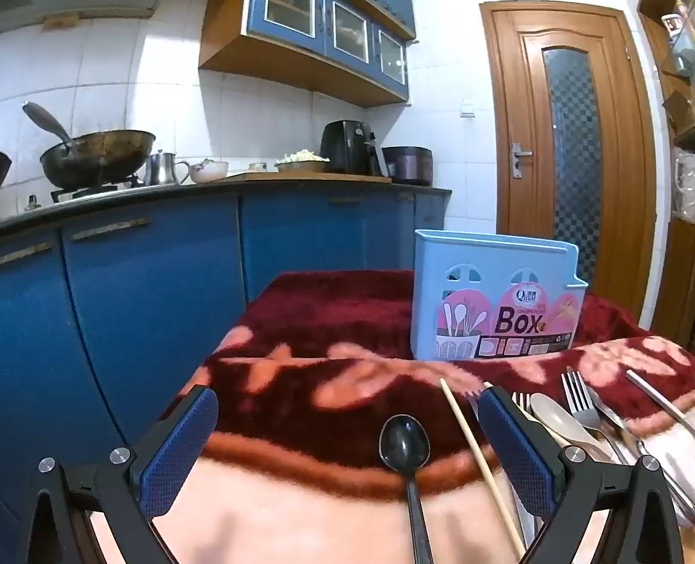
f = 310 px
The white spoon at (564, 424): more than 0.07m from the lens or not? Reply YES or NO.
YES
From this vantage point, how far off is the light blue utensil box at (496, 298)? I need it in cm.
It's about 25.4cm away.
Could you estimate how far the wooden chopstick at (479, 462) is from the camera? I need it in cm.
It's 14.6cm away.
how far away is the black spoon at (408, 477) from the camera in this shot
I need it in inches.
Roughly 5.5in from the viewpoint.
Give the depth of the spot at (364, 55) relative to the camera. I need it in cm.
Close to 115.8cm.
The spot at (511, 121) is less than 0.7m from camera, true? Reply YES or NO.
NO
